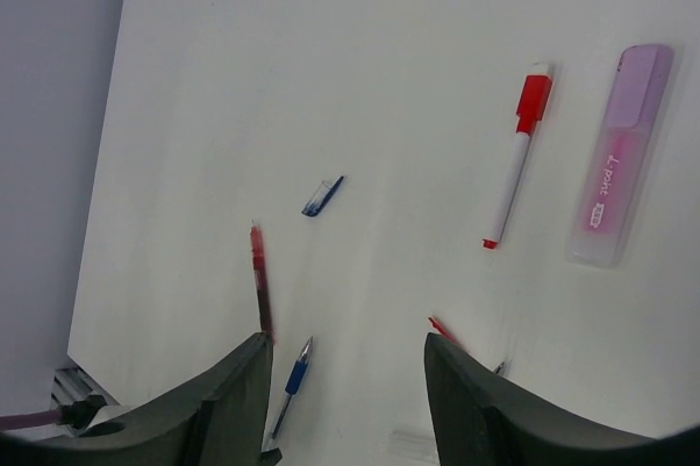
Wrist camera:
Is the straight-line distance between the gripper's fingertips and the blue pen @ (304, 360) at most 4.9 inches?

Nope.

To put the pink pen @ (598, 237) where the red pen @ (257, 238) is, should it go right or left in the photo?

Left.

So to get the pink pen @ (598, 237) to the blue pen @ (304, 360), are we moving it closer to the camera or farther from the camera?

Farther.

Assuming the blue pen @ (304, 360) stays put, should the red pen @ (257, 238) be carried down or up in the picture to reach it?

Down.

Does the pink pen @ (598, 237) need to move down or up in the image so that it reaches the blue pen @ (304, 360)?

Down.

With respect to the pink pen @ (598, 237), where is the red pen @ (257, 238) in depth from the camera: closer or farther?

Farther.

